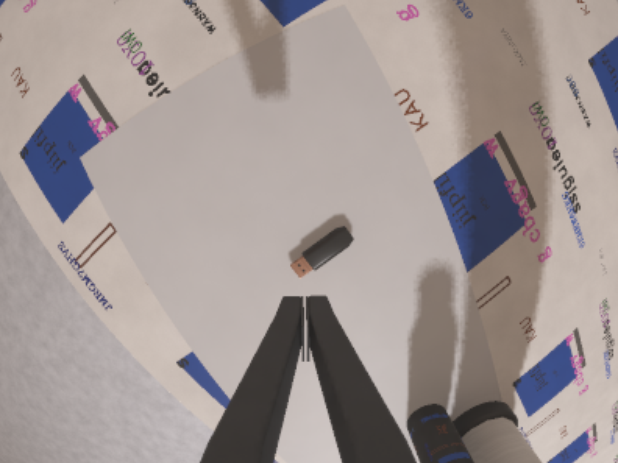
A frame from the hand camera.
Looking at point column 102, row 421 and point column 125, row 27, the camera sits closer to point column 125, row 27.
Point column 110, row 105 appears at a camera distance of 217 millimetres.
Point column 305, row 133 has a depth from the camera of 229 millimetres.
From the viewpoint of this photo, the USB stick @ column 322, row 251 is 239 millimetres away.
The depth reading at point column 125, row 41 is 206 millimetres.
